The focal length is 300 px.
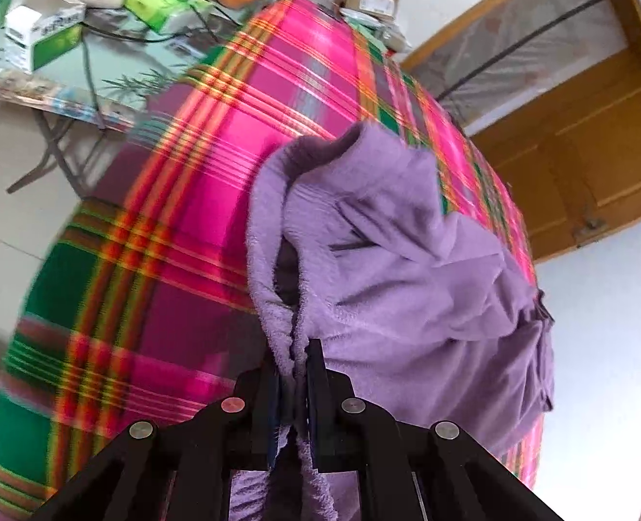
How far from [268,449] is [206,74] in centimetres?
22.8

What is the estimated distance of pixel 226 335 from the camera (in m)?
0.14

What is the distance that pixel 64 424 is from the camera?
0.08 meters

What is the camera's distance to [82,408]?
8.4cm

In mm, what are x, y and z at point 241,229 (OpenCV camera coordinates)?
(-43, -17, 160)

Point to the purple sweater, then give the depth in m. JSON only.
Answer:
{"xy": [401, 285], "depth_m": 0.191}

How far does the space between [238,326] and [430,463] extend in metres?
0.11

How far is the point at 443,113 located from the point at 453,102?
54.76 inches

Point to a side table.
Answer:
(71, 66)

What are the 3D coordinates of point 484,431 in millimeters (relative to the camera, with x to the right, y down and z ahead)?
(150, 149, 206)

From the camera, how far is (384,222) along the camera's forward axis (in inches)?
7.42

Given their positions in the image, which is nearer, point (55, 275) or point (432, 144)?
point (55, 275)

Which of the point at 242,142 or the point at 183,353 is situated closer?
the point at 183,353

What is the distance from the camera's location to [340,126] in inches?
9.90

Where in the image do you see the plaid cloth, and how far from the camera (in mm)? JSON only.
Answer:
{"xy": [182, 226], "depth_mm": 139}

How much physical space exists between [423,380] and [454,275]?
0.09 m

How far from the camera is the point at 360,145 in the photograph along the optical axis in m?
0.16

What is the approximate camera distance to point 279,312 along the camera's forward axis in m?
0.13

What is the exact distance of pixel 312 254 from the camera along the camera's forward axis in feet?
0.52

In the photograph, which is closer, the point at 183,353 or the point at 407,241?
the point at 183,353
